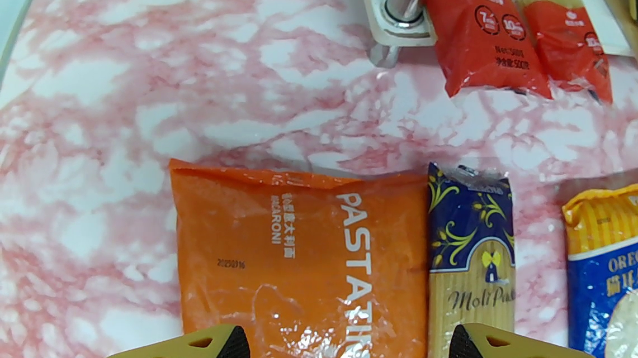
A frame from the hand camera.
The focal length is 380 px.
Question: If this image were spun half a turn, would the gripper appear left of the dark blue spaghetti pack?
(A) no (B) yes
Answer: (A) no

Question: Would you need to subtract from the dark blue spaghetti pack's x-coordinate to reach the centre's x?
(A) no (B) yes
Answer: (B) yes

